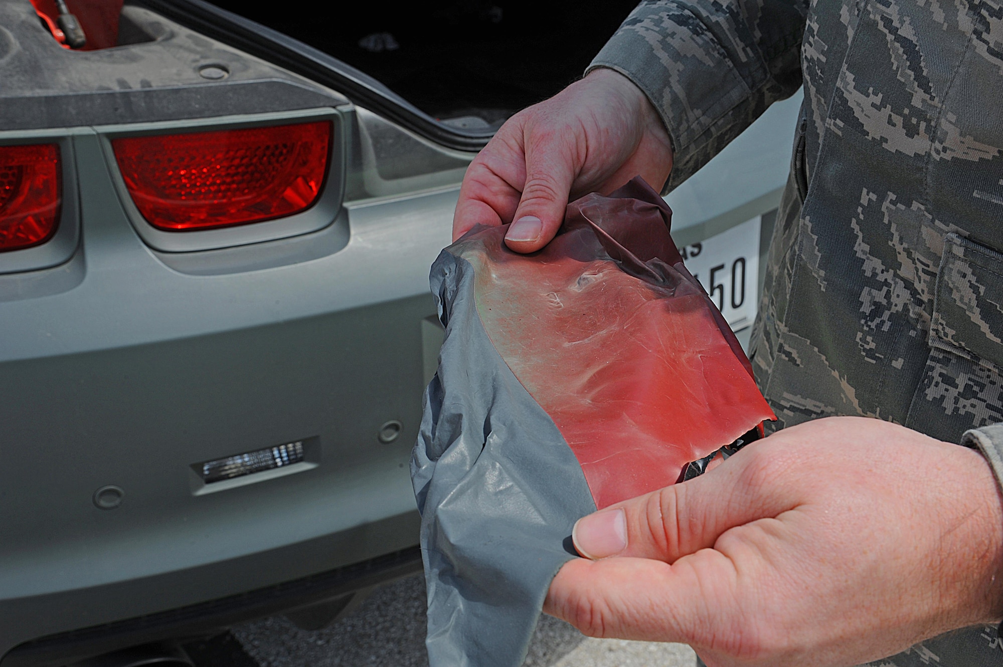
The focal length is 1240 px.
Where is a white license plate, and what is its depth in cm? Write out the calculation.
Pixel: (729, 270)
Edges: (723, 231), (737, 329)
Size in the image = √((737 - 723)² + (329 - 231)²) = 99 px
Physical size ≈ 10.9 cm
Distance from the camera = focal length · physical size / size in the image = 1240 · 10.9 / 99 = 136.5 cm
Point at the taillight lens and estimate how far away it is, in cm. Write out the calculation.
Pixel: (225, 174)
Edges: (125, 182), (326, 164)
Size in the image = √((326 - 125)² + (182 - 164)²) = 202 px
Physical size ≈ 17.9 cm
Distance from the camera = focal length · physical size / size in the image = 1240 · 17.9 / 202 = 109.9 cm
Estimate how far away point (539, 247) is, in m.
1.01
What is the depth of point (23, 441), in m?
1.02
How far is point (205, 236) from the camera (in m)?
1.10
